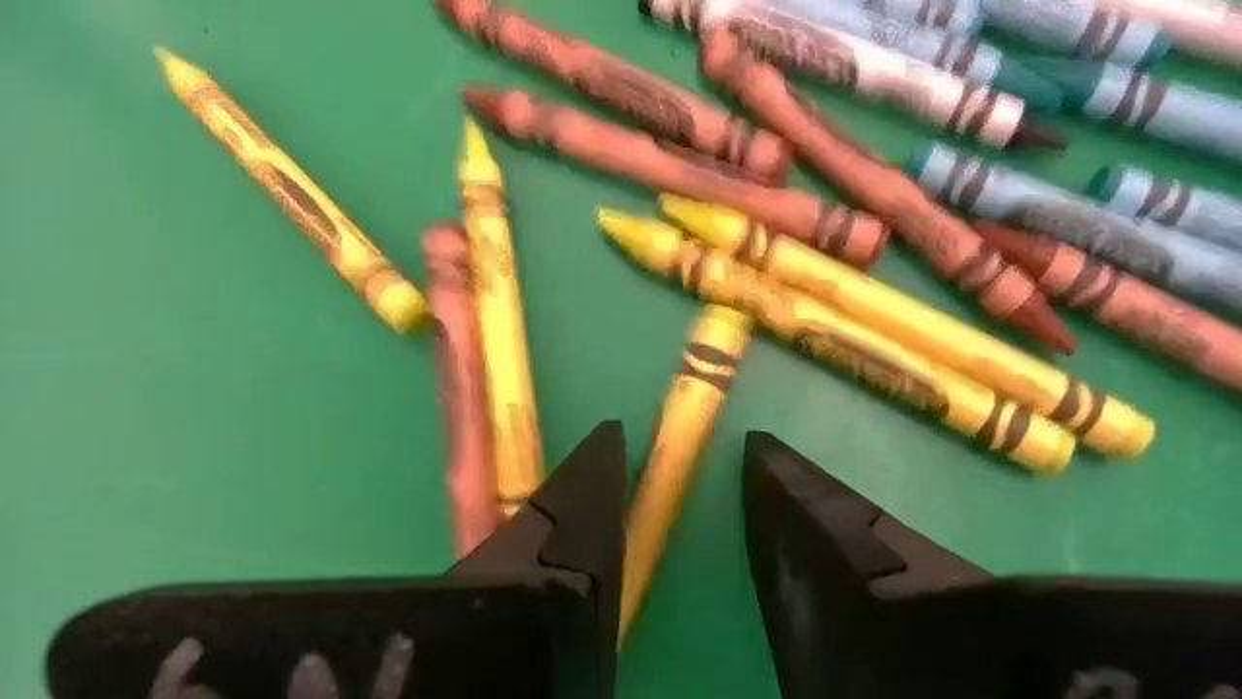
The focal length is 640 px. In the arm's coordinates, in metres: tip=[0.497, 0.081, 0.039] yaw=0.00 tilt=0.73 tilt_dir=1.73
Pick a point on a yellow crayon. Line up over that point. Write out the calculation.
Yellow crayon: pixel (676, 457)
Spot straight below the gripper: (687, 460)
Error right in the image: about -0.002 m
Error up in the image: about 0.000 m
Image right, in the arm's axes = (cos(yaw), sin(yaw)) = (cos(0.00), sin(0.00)) = (1.000, 0.000)
Image up, in the arm's axes = (-sin(yaw), cos(yaw)) = (0.000, 1.000)
Move = error right * image right + error up * image up = -0.002 * (1.000, 0.000) + 0.000 * (0.000, 1.000) = (-0.002, 0.000) m
New position = tip + move = (0.497, 0.081) + (-0.002, 0.000) = (0.495, 0.081) m
Distance to move = sqrt((-0.002)^2 + 0.000^2) = 0.002 m
Lined up already (within 0.02 m)? 0.002 < 0.02, so yes
